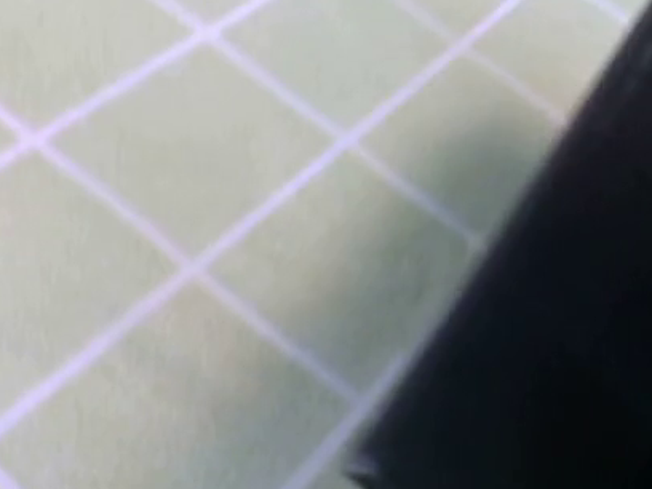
between the surface at (453, 59) and the green gridded desk at pixel (151, 125) which is further from camera
=> The surface at (453, 59).
Say how far the surface at (494, 184) is from the green gridded desk at pixel (151, 125). Measure in millimeters.
=> 73mm.
camera to the surface at (262, 173) distance pls
Measure in millimeters.
=> 192mm.
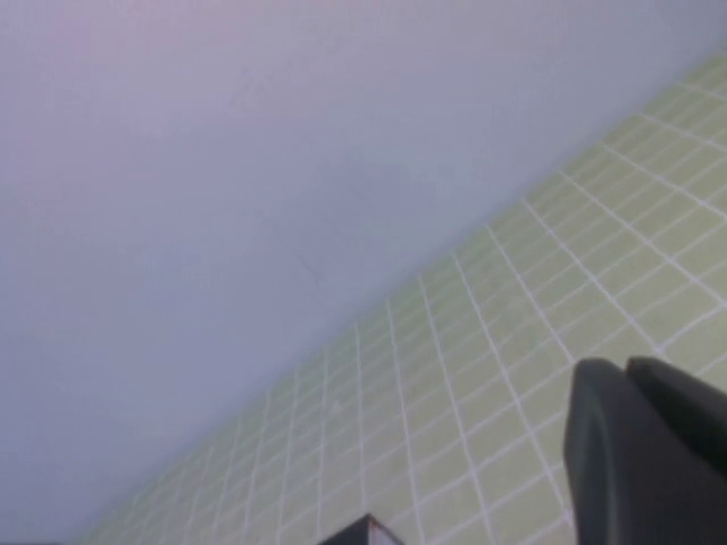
Say how far the pale wall at pixel (227, 169) is from the surface at (345, 189). Measure in millimeters.
=> 122mm.
camera to the surface at (403, 185) distance pls
Measure in millimeters.
=> 720mm.
